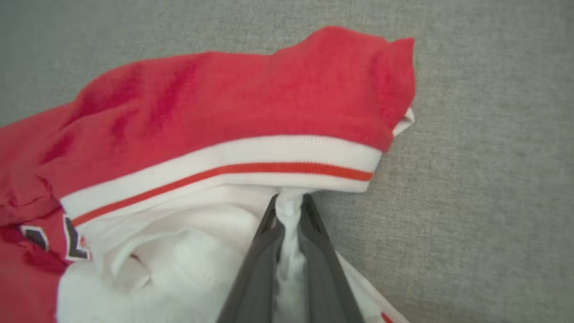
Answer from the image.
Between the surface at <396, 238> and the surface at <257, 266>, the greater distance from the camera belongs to the surface at <396, 238>.
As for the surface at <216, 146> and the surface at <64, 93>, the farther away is the surface at <64, 93>.
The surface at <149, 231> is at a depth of 9 cm.
